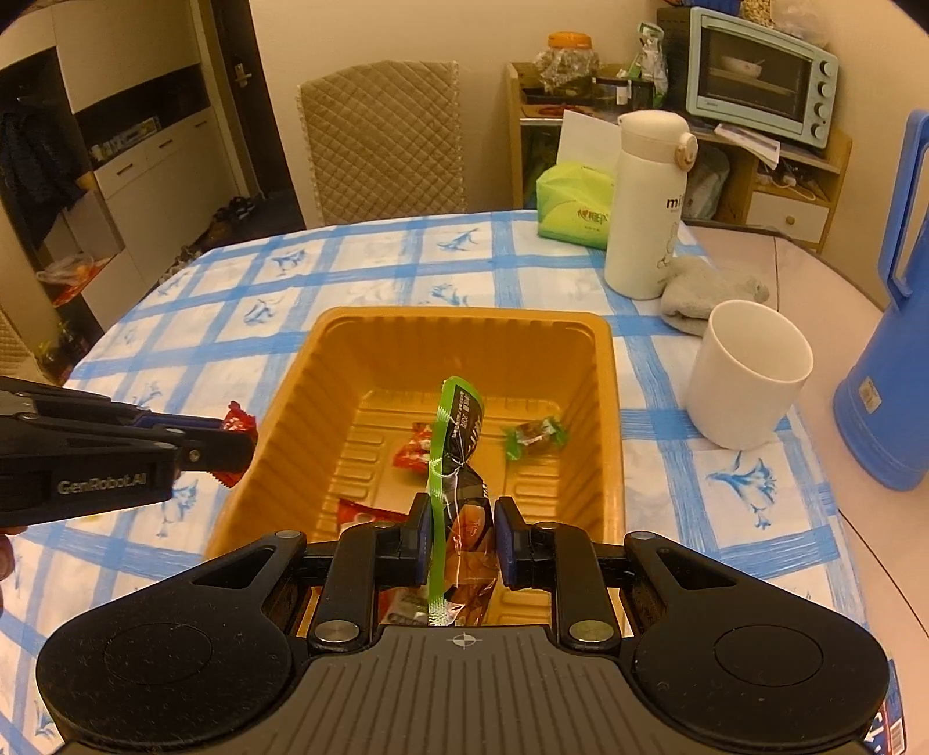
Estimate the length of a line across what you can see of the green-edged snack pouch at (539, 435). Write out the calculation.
Physical size ~ 4.3 cm
Endpoints: (505, 446), (564, 428)
Apparent size = sqrt((564 - 505)**2 + (446 - 428)**2) = 62 px
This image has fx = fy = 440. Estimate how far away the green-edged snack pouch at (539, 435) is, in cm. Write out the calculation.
Distance from the camera = focal length * physical size / apparent size = 440 * 4.3 / 62 = 30.5 cm
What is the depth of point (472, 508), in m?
0.134
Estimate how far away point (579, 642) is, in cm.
5.5
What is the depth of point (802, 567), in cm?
21.4
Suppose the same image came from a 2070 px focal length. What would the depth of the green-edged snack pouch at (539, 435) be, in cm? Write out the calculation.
Distance from the camera = focal length * physical size / apparent size = 2070 * 4.3 / 62 = 143.6 cm
